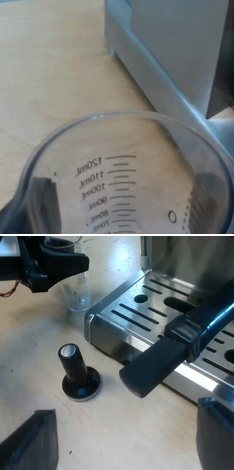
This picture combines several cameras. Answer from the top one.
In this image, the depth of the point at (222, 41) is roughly 0.17 m.
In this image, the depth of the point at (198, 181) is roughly 0.11 m.
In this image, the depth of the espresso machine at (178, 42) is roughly 0.21 m.
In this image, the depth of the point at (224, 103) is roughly 0.20 m.
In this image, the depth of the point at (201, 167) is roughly 0.11 m.
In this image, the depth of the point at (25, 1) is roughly 0.44 m.
